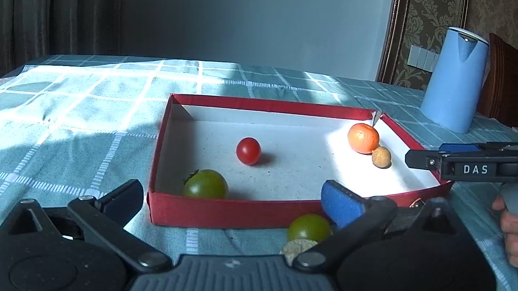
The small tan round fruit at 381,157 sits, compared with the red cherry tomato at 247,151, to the right in the photo.
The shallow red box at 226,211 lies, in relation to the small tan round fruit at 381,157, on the left side of it in the image.
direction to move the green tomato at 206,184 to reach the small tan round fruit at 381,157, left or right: right
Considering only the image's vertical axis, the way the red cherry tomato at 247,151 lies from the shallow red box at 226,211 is up.
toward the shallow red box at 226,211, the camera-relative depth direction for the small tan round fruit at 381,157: closer
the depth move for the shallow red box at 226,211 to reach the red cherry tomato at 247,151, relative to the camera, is farther
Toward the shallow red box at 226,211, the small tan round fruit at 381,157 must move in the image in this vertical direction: down.
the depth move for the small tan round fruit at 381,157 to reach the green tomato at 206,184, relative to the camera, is closer
